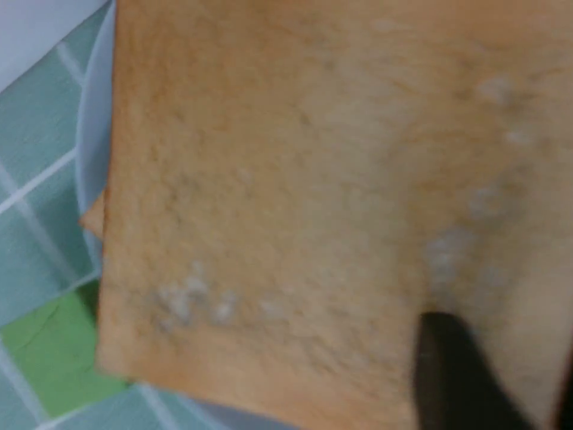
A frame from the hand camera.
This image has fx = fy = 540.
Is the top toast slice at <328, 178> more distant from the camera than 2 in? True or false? true
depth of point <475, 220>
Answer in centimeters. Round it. About 11 cm.
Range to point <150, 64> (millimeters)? It's roughly 122 mm from the lens.
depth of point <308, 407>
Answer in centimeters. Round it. I'd estimate 12 cm.
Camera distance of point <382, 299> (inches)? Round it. About 4 in.
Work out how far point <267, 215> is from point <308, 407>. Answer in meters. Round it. My estimate is 0.04 m.
